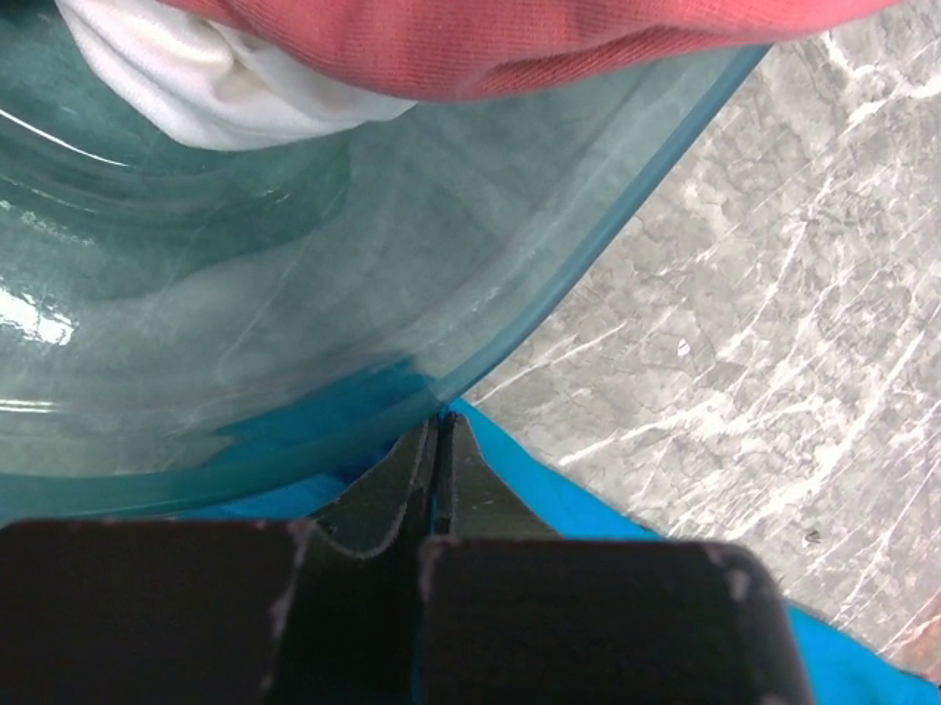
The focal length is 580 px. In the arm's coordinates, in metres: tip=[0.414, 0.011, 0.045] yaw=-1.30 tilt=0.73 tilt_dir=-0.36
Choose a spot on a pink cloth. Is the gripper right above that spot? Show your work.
Pink cloth: at (427, 50)
Going straight down, the gripper lands at: (415, 397)
Error right in the image ≈ -0.022 m, after correcting for the viewing angle (in raw pixels, the point is right of the landing spot)
Error up in the image ≈ 0.079 m
Image right, in the arm's axes = (cos(yaw), sin(yaw)) = (cos(-1.30), sin(-1.30)) = (0.267, -0.964)
Image up, in the arm's axes = (-sin(yaw), cos(yaw)) = (0.964, 0.267)
Move = error right × image right + error up × image up = -0.022 × (0.267, -0.964) + 0.079 × (0.964, 0.267) = (0.070, 0.042) m
New position = tip + move = (0.414, 0.011) + (0.070, 0.042) = (0.484, 0.053) m
Distance to move = √(0.070² + 0.042²) = 0.082 m
Lined up (within 0.02 m)? 0.082 ≥ 0.02, so no
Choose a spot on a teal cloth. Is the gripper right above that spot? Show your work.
Teal cloth: at (847, 674)
Going straight down, the gripper lands at: (415, 397)
Error right in the image ≈ 0.311 m
Error up in the image ≈ -0.261 m
Image right, in the arm's axes = (cos(yaw), sin(yaw)) = (cos(-1.30), sin(-1.30)) = (0.267, -0.964)
Image up, in the arm's axes = (-sin(yaw), cos(yaw)) = (0.964, 0.267)
Move = error right × image right + error up × image up = 0.311 × (0.267, -0.964) + (-0.261) × (0.964, 0.267) = (-0.169, -0.369) m
New position = tip + move = (0.414, 0.011) + (-0.169, -0.369) = (0.245, -0.358) m
Distance to move = √((-0.169)² + (-0.369)²) = 0.406 m
Lined up (within 0.02 m)? 0.406 ≥ 0.02, so no
